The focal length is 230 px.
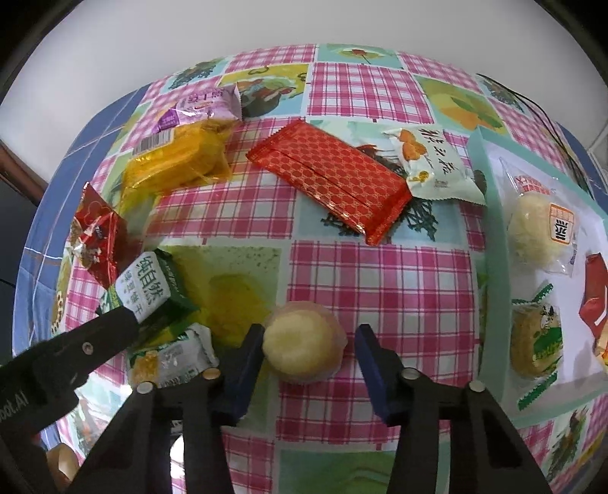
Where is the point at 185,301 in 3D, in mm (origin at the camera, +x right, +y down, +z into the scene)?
(-75, 20, 128)

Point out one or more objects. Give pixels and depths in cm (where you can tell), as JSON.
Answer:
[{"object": "black cable", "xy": [547, 118]}, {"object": "white tray", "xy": [490, 198], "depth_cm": 12.2}, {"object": "round pale yellow cake", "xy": [304, 350], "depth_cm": 9.3}, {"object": "pale green packet", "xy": [437, 167], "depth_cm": 13.2}, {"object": "purple packet", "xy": [201, 106], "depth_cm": 15.2}, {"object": "flat red packet", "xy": [330, 175], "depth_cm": 14.5}]

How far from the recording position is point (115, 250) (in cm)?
12.6

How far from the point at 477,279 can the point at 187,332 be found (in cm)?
18.3

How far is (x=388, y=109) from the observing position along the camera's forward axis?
0.174m

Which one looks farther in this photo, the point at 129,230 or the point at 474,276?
the point at 129,230

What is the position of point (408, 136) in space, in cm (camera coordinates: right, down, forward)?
(7.3, -9.5, 13.9)

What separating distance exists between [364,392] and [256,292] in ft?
0.280

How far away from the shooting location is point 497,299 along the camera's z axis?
109 millimetres

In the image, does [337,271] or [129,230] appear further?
[129,230]

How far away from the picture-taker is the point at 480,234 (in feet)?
0.447

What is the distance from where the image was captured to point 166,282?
12.0cm

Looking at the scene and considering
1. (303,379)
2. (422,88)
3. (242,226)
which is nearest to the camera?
(303,379)

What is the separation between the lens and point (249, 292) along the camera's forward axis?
0.449 feet

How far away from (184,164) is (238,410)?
156mm

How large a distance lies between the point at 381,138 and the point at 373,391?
7.17 inches

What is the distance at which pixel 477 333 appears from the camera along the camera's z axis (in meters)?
0.118

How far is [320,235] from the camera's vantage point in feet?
0.474
